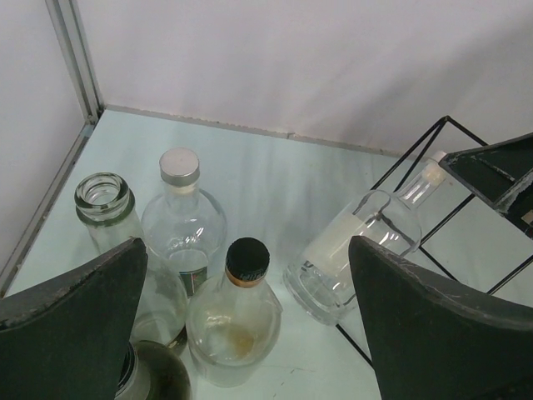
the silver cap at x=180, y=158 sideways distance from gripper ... Left by 2 inches
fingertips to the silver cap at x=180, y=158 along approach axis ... 5 inches
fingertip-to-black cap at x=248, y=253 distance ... 3 inches
